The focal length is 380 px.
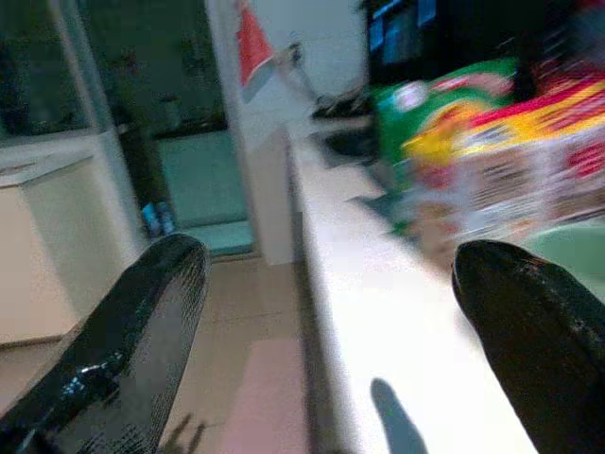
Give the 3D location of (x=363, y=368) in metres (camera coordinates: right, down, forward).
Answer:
(0.038, 0.091, 0.236)

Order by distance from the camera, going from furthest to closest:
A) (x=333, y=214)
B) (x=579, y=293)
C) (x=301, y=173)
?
(x=301, y=173) → (x=333, y=214) → (x=579, y=293)

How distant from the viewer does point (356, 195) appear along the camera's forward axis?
56.2 cm

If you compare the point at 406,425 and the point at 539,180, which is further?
the point at 539,180

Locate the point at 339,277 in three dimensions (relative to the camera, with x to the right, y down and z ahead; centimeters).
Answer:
(3.4, 5.1, 34.2)

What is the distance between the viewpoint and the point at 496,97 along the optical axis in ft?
1.13

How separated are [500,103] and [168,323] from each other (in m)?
0.36

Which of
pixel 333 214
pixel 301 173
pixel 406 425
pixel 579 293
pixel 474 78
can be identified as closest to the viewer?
pixel 579 293

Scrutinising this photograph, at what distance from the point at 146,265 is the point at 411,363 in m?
0.20

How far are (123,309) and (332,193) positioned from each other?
1.726 feet

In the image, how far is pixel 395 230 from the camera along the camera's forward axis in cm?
41.1

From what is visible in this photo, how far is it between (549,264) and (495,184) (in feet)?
0.70

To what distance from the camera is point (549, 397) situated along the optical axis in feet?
0.23

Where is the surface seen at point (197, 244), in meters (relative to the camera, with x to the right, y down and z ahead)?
(-0.026, 0.006, 0.094)

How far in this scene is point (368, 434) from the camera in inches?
7.61

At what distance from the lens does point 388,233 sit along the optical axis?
1.363 ft

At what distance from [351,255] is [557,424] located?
1.017 feet

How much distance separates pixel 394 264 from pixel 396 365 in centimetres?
12.8

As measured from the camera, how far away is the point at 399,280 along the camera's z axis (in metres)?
0.32

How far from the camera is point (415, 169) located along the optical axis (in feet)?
1.07

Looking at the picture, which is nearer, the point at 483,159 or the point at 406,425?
the point at 406,425

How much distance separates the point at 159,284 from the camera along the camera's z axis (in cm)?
7.2

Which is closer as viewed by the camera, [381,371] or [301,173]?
[381,371]
